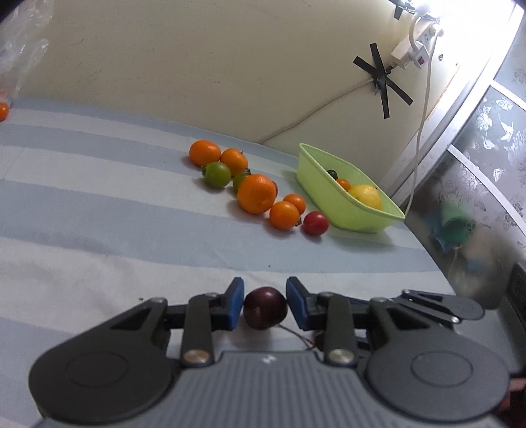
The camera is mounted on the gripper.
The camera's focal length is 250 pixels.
Operator: Can you confirm whether the smaller orange fruit located at (283,216) is wider than 0.049 meters? Return JSON.
Robot: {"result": false}
Operator: Locate the lemon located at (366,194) first; is the smaller orange fruit located at (283,216) on its left or right side in the image? Return JSON.
Robot: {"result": "left"}
Operator: Would moving the green basket located at (344,210) left or right bring it to the horizontal centre of the image? Return JSON.
Robot: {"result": "left"}
